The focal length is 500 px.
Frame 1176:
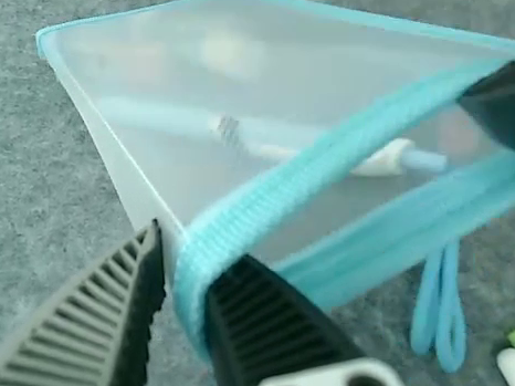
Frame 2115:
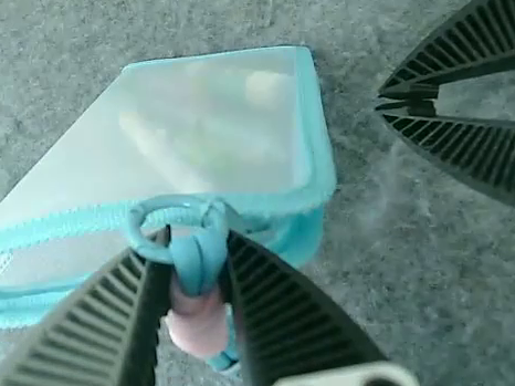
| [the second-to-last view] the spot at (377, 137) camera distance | 11.7 centimeters |
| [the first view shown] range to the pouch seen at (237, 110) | 23.2 centimeters |
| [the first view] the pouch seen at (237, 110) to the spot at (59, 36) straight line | 10.3 centimeters |
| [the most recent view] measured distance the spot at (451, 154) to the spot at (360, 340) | 8.9 centimeters |
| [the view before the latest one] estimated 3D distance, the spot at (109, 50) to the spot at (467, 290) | 19.7 centimeters |
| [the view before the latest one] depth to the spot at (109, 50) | 24.5 centimeters |
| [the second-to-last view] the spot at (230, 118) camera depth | 23.0 centimeters |
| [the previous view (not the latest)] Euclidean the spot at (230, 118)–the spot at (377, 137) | 12.2 centimeters |
